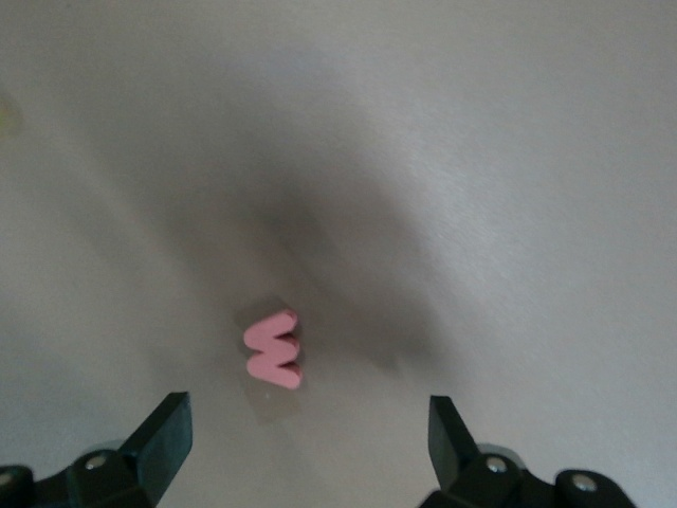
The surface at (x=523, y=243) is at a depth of 7.2 inches.
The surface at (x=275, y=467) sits 8.2 inches from the camera.
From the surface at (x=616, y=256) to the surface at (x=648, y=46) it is 3.5 inches.
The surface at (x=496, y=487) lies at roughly 3.8 inches from the camera.
